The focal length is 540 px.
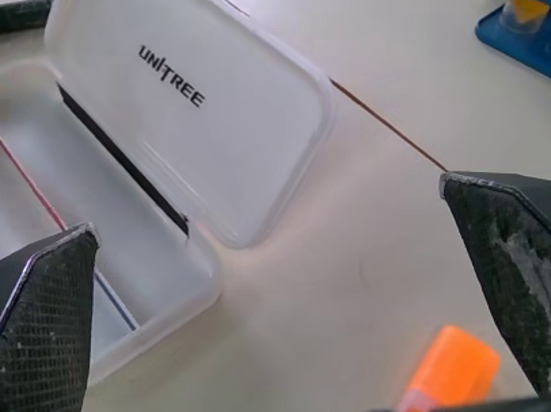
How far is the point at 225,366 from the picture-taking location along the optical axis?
0.751ft

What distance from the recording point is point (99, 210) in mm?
265

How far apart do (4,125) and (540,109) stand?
0.349m

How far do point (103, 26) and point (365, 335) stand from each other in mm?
206

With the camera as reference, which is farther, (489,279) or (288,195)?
(288,195)

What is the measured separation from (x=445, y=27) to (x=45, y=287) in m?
0.420

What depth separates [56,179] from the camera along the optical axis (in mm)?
271

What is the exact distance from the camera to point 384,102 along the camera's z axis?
36.2 cm

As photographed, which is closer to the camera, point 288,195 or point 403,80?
point 288,195

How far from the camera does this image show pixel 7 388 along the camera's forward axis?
0.200 ft

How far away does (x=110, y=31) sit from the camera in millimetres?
274

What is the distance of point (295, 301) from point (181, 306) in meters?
0.055

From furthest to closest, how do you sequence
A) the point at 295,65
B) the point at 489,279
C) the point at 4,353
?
the point at 295,65 → the point at 489,279 → the point at 4,353

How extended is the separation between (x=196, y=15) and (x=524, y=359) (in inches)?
8.11

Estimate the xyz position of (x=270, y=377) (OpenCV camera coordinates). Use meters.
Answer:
(-0.002, 0.074, 0.230)

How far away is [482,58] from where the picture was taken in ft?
1.352

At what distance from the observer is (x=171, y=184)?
250 millimetres

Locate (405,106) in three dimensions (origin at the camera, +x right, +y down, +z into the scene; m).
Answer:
(0.085, -0.066, 0.364)

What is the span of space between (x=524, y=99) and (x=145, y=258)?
0.949ft

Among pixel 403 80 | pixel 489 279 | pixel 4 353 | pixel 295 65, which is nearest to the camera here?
pixel 4 353

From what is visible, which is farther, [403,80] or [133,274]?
[403,80]

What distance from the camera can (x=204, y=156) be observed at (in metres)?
0.240

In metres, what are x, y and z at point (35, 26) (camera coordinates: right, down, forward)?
(-0.165, -0.124, 0.353)
